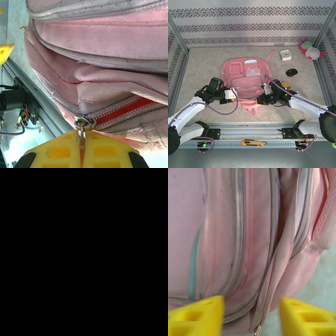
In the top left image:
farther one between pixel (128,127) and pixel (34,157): pixel (128,127)
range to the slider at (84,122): 8.7 centimeters
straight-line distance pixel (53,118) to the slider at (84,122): 25.4 centimeters
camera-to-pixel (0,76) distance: 65.9 centimeters
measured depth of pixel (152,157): 15.9 centimeters
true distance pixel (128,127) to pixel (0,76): 72.0 centimeters
